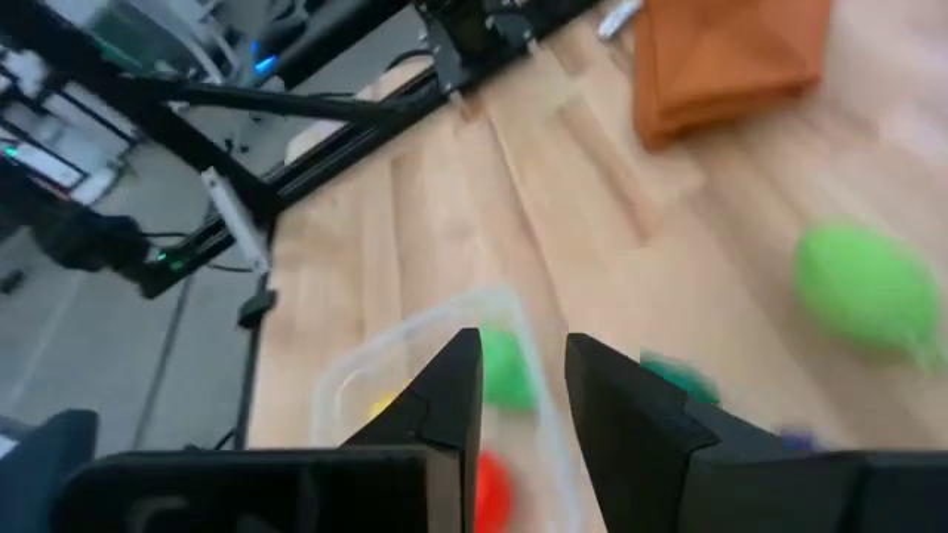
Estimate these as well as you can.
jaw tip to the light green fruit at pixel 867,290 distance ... 0.215m
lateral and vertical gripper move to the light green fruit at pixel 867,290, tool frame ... 0.179m right and 0.033m down
